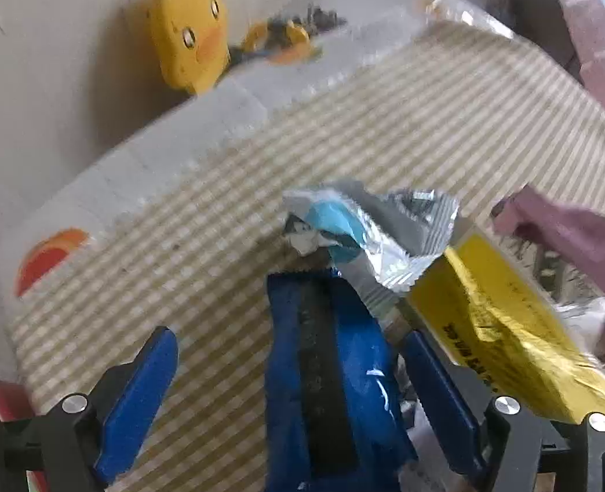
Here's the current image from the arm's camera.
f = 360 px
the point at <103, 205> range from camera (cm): 20
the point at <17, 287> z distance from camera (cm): 18
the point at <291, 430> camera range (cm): 10
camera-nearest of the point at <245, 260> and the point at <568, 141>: point at <245, 260>
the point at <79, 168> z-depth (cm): 48
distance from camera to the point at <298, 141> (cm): 22
